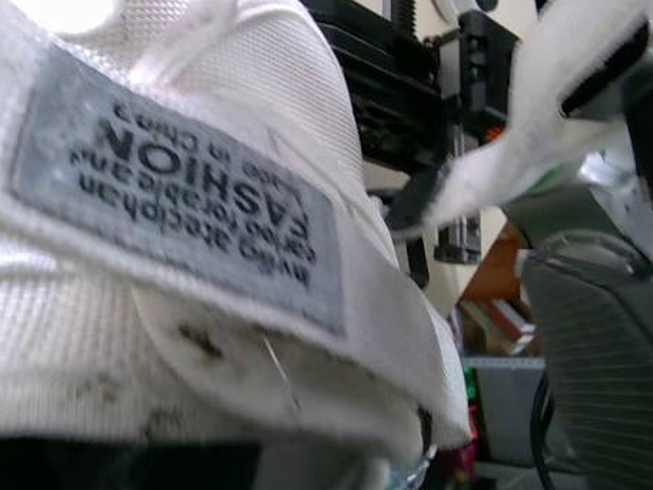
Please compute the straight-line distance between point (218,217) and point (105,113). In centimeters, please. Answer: I'd say 1.9 cm.
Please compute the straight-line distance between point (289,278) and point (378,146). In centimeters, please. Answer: I'd say 13.5 cm.
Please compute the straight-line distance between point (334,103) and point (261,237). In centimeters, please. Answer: I'd say 5.5 cm.
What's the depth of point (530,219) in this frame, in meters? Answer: I'd say 0.286 m.
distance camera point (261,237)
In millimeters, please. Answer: Maybe 66 mm.
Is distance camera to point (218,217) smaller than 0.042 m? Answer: Nope
